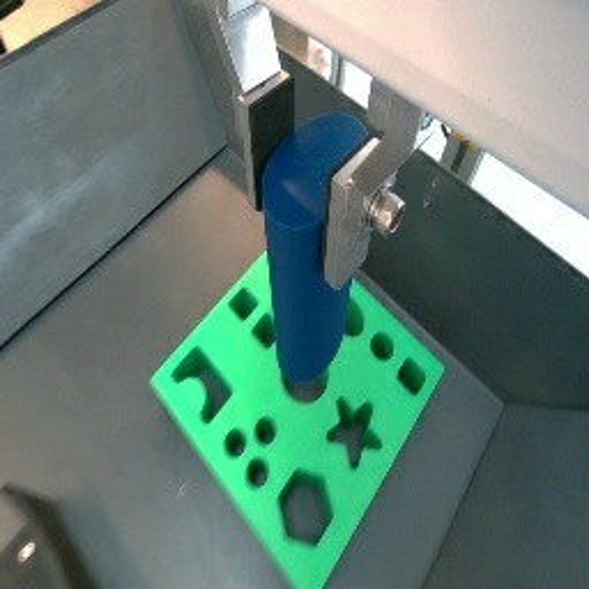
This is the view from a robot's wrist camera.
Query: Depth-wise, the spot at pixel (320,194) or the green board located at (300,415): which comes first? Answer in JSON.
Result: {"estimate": "spot at pixel (320,194)"}
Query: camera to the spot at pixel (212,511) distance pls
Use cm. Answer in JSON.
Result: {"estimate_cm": 38.1}
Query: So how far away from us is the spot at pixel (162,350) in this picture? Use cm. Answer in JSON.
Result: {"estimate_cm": 45.2}
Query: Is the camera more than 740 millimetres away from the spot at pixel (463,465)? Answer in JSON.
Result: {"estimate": false}
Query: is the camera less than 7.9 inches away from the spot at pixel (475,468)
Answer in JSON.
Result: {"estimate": false}
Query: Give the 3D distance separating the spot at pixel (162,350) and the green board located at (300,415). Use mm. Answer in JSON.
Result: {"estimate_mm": 193}
